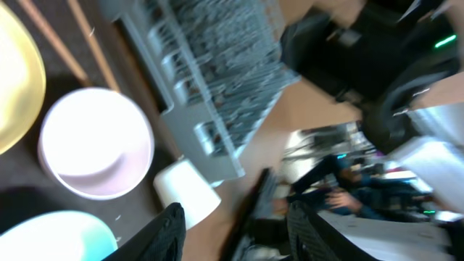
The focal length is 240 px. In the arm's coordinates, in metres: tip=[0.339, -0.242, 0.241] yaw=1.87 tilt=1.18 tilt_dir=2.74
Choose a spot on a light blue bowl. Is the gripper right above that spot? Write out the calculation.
Light blue bowl: pixel (61, 235)
Going straight down, the gripper lands at: (13, 210)
Gap right in the image ≈ 0.045 m
Gap up in the image ≈ -0.025 m
Image right, in the arm's axes = (cos(yaw), sin(yaw)) = (cos(1.87), sin(1.87)) = (-0.295, 0.956)
Image up, in the arm's axes = (-sin(yaw), cos(yaw)) = (-0.956, -0.295)
Move = gap right × image right + gap up × image up = 0.045 × (-0.295, 0.956) + (-0.025) × (-0.956, -0.295) = (0.011, 0.050) m
Target = tip + move = (0.339, -0.242) + (0.011, 0.050) = (0.350, -0.192) m
Length of the move = √(0.011² + 0.050²) = 0.051 m
Lined up (within 0.02 m)? 0.051 ≥ 0.02, so no
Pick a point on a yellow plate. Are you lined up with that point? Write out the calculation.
Yellow plate: pixel (22, 64)
Going straight down, the gripper lands at: (13, 210)
Gap right in the image ≈ -0.030 m, after correcting for the viewing angle (in raw pixels, the point is right of the landing spot)
Gap up in the image ≈ 0.142 m
Image right, in the arm's axes = (cos(yaw), sin(yaw)) = (cos(1.87), sin(1.87)) = (-0.295, 0.956)
Image up, in the arm's axes = (-sin(yaw), cos(yaw)) = (-0.956, -0.295)
Move = gap right × image right + gap up × image up = -0.030 × (-0.295, 0.956) + 0.142 × (-0.956, -0.295) = (-0.127, -0.071) m
Target = tip + move = (0.339, -0.242) + (-0.127, -0.071) = (0.212, -0.313) m
Length of the move = √((-0.127)² + (-0.071)²) = 0.145 m
Lined up (within 0.02 m)? 0.145 ≥ 0.02, so no
